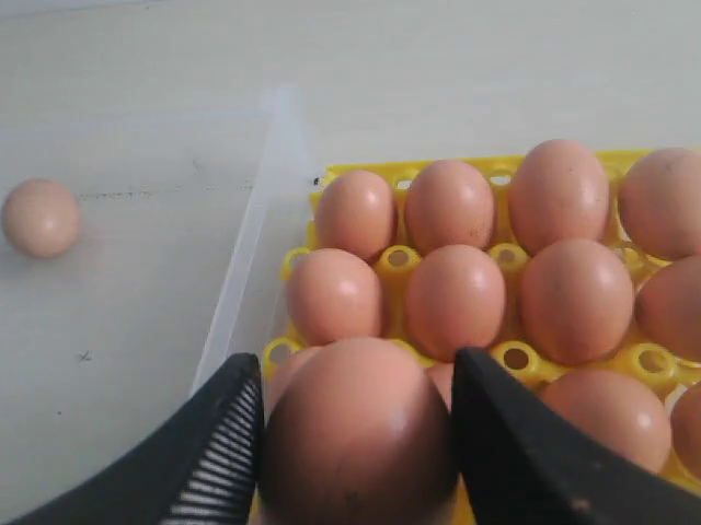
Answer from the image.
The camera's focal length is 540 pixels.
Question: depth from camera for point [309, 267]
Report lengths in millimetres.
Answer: Roughly 223 millimetres.

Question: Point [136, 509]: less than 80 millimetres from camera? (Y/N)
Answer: Y

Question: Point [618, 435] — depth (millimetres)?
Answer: Its depth is about 168 millimetres.

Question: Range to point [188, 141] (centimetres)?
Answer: That's 33.8 centimetres.

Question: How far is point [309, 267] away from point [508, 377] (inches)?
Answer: Approximately 5.2 inches.

